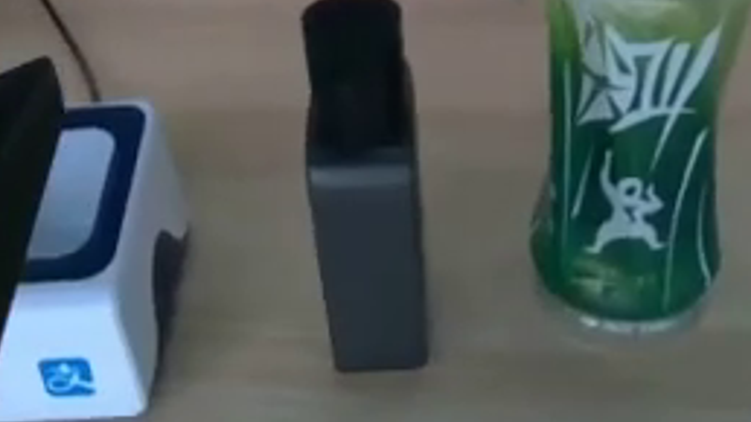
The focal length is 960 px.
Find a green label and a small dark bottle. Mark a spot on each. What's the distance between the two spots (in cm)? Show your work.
Green label: at (644, 39), depth ≈ 28.4 cm
Small dark bottle: at (359, 114), depth ≈ 29.7 cm
Gap across the image ≈ 8.8 cm
Depth gap = 29.7 - 28.4 = 1.3 cm
Straight-line distance = √(gap across the image² + depth gap²) = √(8.8² + 1.3²) = 8.9 cm
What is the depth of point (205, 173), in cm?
47.1
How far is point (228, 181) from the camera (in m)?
0.462
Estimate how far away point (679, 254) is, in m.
0.333
